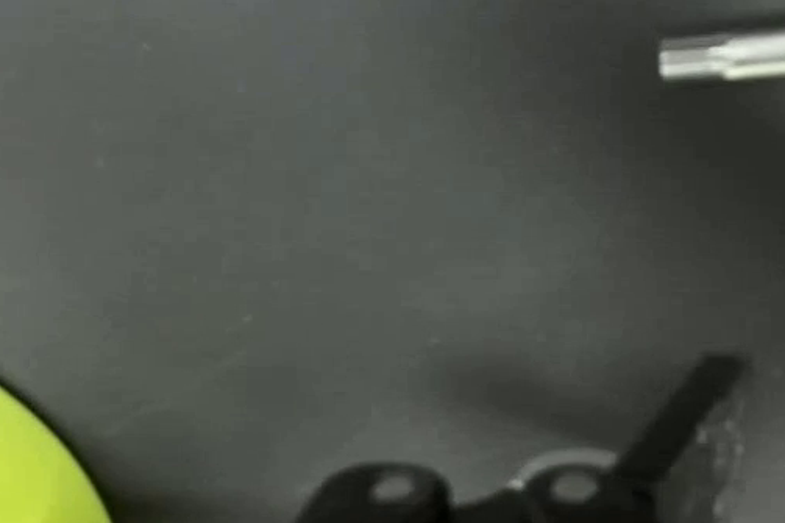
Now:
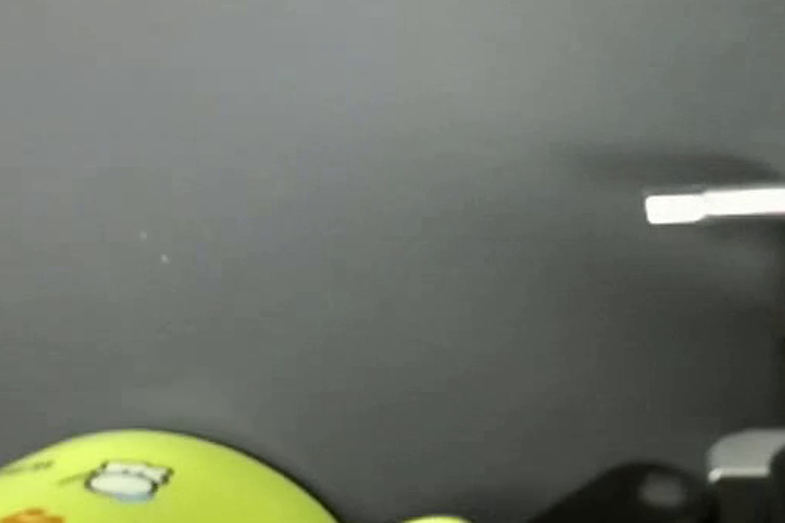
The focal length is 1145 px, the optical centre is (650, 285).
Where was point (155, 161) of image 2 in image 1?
out of view
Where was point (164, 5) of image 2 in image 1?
out of view
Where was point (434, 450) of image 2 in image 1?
[115, 403]
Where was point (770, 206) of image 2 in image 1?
moved
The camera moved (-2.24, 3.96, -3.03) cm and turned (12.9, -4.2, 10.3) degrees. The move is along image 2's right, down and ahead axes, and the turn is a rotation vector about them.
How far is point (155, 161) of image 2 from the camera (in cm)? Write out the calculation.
In image 1: out of view, so can't triangulate
Depth ≈ 18.8 cm
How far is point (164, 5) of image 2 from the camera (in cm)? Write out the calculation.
In image 1: out of view, so can't triangulate
Depth ≈ 18.3 cm
